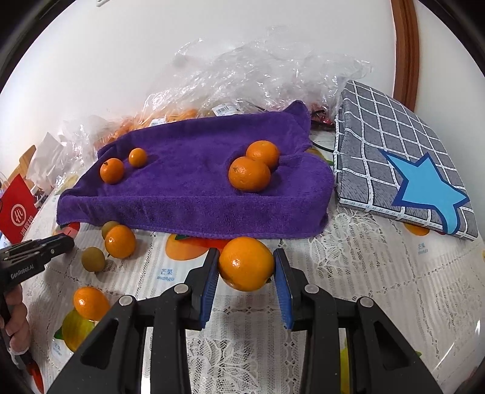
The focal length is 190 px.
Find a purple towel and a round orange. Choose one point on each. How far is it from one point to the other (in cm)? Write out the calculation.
Purple towel: pixel (219, 211), depth ≈ 14.6 cm
Round orange: pixel (261, 151), depth ≈ 20.5 cm
Difference in the image plane ≈ 7.7 cm
Depth difference = 20.5 - 14.6 = 5.9 cm
Straight-line distance = sqrt(difference in the image plane^2 + depth difference^2) = sqrt(7.7^2 + 5.9^2) = 9.7 cm
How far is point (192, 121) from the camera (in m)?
0.300
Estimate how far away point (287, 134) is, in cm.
24.9
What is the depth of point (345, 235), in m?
0.149
